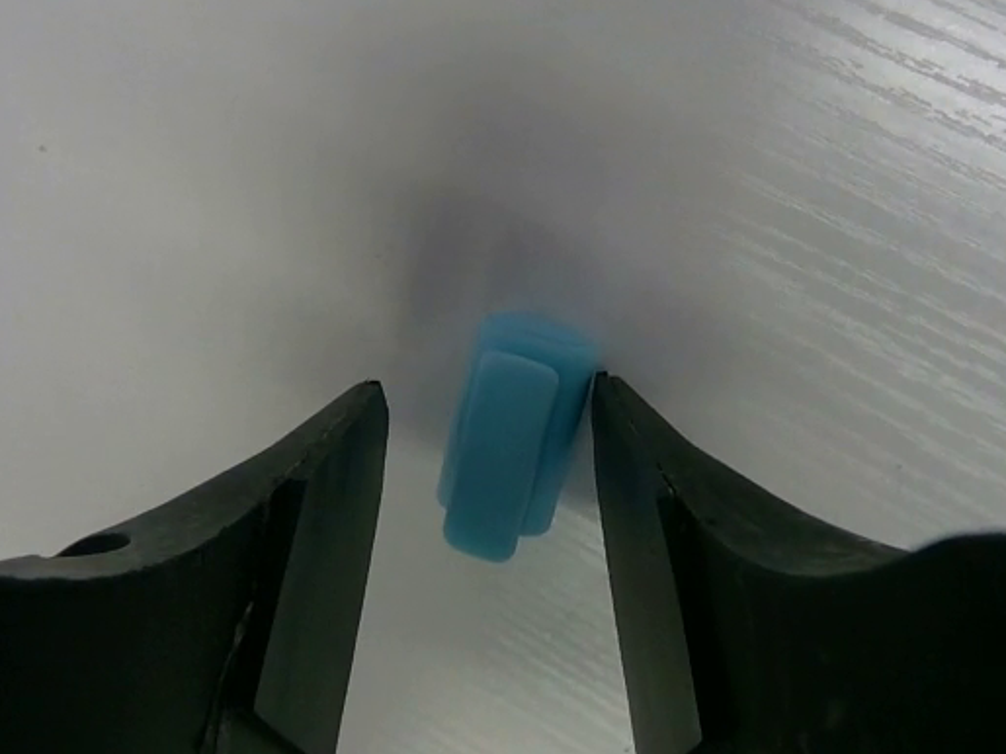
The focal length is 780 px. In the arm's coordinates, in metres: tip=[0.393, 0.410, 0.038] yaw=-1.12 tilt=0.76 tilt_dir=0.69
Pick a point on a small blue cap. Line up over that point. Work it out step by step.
Small blue cap: pixel (532, 374)
Spot straight below the gripper: (488, 396)
Offset right in the image: about 0.010 m
Offset up in the image: about 0.007 m
Image right, in the arm's axes = (cos(yaw), sin(yaw)) = (cos(-1.12), sin(-1.12)) = (0.436, -0.900)
Image up, in the arm's axes = (-sin(yaw), cos(yaw)) = (0.900, 0.436)
Move = offset right * image right + offset up * image up = 0.010 * (0.436, -0.900) + 0.007 * (0.900, 0.436) = (0.011, -0.006) m
New position = tip + move = (0.393, 0.410) + (0.011, -0.006) = (0.404, 0.404) m
Length of the move = sqrt(0.011^2 + (-0.006)^2) = 0.013 m
Already lined up (within 0.02 m)? 0.013 < 0.02, so yes
